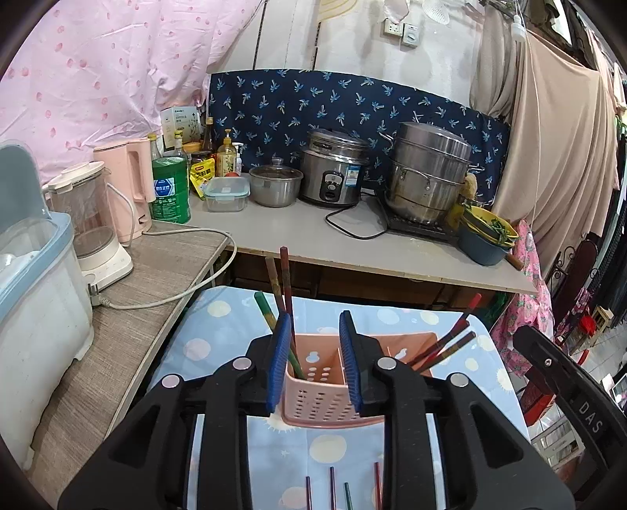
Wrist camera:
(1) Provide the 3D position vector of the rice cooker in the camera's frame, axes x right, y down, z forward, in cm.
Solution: 6.5, -30.5, 75.7
